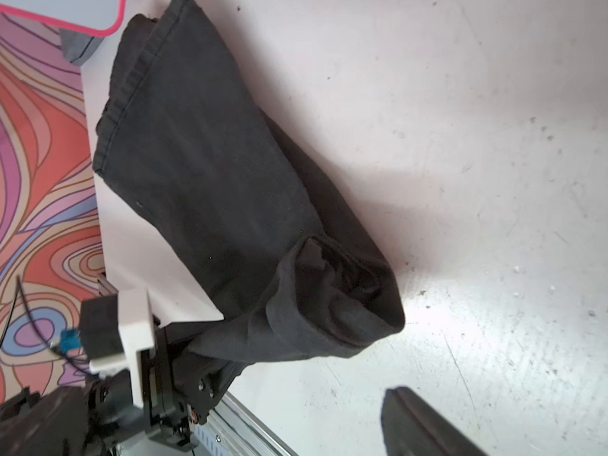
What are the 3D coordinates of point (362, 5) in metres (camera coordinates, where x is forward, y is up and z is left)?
(0.219, 0.139, -0.036)

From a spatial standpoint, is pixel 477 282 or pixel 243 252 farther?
pixel 243 252

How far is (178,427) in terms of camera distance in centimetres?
24.9

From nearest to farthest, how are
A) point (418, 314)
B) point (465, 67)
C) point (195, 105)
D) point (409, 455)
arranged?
point (409, 455) → point (465, 67) → point (418, 314) → point (195, 105)

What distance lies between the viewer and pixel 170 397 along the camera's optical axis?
229 mm

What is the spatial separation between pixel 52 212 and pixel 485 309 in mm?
703

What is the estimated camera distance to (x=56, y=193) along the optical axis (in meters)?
0.542

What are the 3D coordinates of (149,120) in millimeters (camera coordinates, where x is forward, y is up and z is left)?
(308, 108, 167)

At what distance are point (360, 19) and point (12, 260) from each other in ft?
2.247

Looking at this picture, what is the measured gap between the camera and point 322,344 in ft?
0.631

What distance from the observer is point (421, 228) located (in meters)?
0.225

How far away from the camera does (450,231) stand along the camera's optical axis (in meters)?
0.216

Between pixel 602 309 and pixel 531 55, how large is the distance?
124mm

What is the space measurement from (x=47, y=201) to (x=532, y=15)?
71.5 cm

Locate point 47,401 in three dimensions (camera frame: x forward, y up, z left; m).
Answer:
(0.069, -0.043, 0.067)

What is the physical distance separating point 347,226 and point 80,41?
490 millimetres

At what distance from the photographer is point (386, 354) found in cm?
25.7

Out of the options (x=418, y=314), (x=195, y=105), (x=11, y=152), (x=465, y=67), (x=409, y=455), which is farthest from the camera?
(x=11, y=152)

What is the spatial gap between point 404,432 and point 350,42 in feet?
0.729

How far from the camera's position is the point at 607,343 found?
0.187 metres

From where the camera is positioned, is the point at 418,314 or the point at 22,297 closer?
the point at 418,314

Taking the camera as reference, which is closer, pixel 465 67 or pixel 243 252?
pixel 465 67

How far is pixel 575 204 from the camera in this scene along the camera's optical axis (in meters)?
0.183
